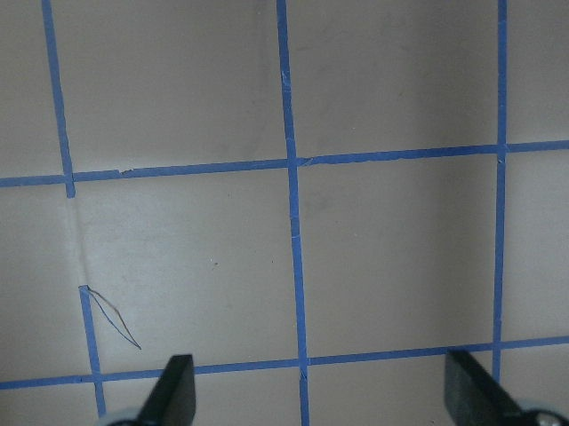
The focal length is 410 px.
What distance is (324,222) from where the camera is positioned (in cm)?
47.4

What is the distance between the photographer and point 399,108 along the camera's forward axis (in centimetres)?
45.7

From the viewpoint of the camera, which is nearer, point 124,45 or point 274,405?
point 124,45

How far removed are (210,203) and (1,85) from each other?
9.91 inches

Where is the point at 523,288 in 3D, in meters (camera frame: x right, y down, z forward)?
(0.285, 0.092, 0.497)

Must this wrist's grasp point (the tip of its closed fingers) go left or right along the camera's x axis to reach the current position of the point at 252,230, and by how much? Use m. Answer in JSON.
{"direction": "left", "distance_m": 0.050}

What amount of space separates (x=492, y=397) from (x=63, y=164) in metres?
0.463

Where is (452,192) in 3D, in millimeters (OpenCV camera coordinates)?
(190, -24, 474)

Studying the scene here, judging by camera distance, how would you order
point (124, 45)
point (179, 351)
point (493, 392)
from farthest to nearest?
point (179, 351), point (124, 45), point (493, 392)

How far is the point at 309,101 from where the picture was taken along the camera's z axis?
0.452 meters

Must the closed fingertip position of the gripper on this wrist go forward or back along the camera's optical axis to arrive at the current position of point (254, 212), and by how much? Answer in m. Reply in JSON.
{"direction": "forward", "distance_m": 0.309}

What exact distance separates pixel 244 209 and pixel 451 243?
0.244 m

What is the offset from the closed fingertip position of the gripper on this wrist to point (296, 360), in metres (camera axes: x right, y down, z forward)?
(0.001, 0.122, 0.340)

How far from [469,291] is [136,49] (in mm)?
466

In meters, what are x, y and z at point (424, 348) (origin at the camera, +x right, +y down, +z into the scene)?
(0.169, 0.166, 0.505)

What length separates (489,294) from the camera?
497 millimetres

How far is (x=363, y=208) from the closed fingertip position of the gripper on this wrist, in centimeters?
32.9

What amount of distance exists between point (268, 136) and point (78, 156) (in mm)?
209

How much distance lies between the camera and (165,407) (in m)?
0.112

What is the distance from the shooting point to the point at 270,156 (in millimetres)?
460

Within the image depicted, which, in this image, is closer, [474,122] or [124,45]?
[124,45]

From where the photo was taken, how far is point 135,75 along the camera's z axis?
0.440 meters

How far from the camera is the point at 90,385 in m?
0.495

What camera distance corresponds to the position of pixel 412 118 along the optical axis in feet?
1.506

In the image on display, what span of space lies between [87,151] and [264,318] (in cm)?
27.4

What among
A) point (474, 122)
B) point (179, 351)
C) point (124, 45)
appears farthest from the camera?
point (179, 351)

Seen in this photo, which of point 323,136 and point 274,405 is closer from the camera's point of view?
point 323,136
